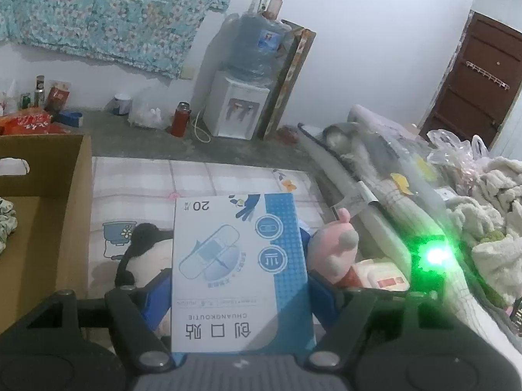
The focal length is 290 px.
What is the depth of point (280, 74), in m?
1.601
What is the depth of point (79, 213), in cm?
28.9
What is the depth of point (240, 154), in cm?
159.3
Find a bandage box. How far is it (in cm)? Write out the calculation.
Position in the image: (241, 272)
Endpoints: (171, 273), (306, 273)
Apparent span = 306 - 171 = 135 px
Physical span ≈ 6.3 cm
Depth = focal length × physical span / apparent span = 290 × 6.3 / 135 = 13.5 cm
